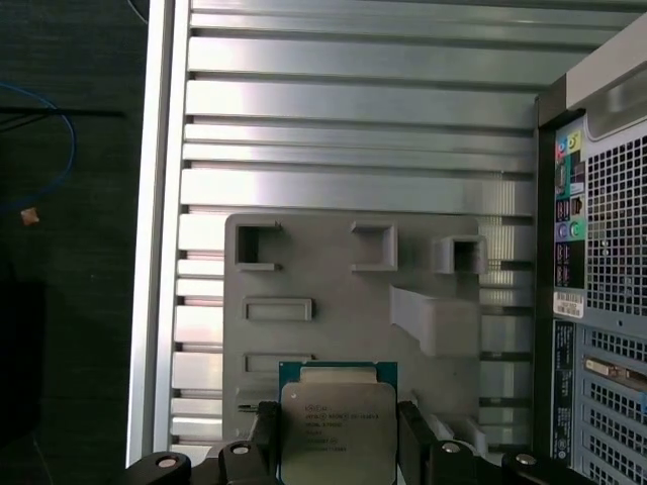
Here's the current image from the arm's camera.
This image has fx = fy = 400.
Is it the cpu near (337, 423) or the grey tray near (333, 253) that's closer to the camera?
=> Pretty sure it's the cpu.
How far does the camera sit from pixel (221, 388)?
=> It's roughly 33.9 centimeters from the lens.
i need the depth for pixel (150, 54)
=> The depth is 35.5 centimeters.
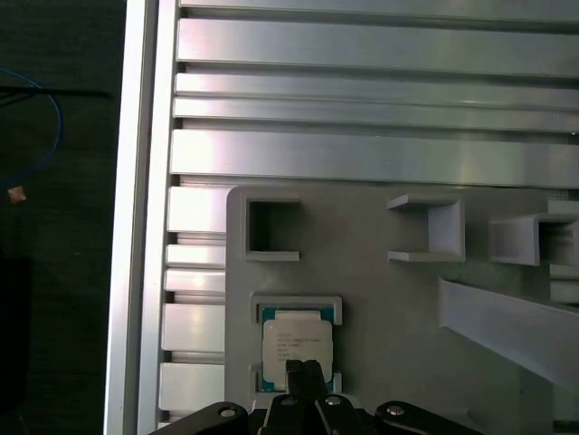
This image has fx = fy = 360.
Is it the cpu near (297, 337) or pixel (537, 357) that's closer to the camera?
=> Pretty sure it's pixel (537, 357).
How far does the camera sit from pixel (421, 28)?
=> It's roughly 25.1 centimeters from the lens.
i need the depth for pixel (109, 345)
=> The depth is 23.9 centimeters.
